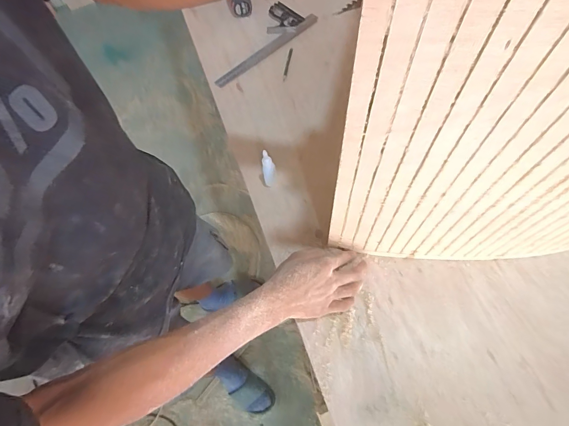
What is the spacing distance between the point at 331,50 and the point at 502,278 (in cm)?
58.2

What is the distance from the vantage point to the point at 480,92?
0.737 feet

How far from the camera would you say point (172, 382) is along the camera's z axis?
1.128ft

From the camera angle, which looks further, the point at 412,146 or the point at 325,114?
the point at 325,114

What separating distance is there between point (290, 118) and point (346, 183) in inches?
14.94

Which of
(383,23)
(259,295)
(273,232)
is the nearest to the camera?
(383,23)

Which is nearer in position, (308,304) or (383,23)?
(383,23)

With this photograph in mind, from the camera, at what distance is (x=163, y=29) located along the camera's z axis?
1.902 meters

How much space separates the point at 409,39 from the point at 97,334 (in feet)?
1.464

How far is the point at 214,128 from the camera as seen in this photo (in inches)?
66.61

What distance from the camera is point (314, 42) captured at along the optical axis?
2.507ft

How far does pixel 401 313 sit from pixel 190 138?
148.7 centimetres

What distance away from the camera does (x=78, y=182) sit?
30.2 centimetres

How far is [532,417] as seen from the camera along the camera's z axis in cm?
42.8

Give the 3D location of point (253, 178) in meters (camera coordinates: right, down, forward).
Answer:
(-0.057, -0.065, 0.626)

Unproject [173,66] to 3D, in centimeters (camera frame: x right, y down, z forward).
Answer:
(-65.0, -86.2, 197.4)

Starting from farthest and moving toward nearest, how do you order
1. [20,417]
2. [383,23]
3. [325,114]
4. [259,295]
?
[325,114], [259,295], [20,417], [383,23]

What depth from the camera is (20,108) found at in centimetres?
23.7

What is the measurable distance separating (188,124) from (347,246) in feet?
4.716

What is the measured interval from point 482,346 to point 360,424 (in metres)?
0.207

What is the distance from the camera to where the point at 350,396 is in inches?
17.92

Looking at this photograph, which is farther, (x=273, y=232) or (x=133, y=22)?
(x=133, y=22)

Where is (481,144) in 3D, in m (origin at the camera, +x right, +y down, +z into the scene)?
(0.165, -0.057, 0.274)
